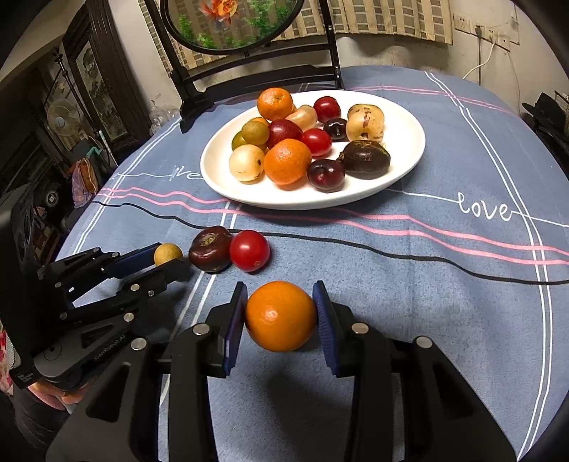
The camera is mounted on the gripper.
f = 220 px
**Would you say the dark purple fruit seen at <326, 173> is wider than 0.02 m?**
Yes

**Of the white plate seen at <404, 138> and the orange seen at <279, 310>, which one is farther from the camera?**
white plate

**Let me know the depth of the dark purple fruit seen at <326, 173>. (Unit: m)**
0.171

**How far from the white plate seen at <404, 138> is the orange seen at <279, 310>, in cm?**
21.6

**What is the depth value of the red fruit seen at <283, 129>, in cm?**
21.3

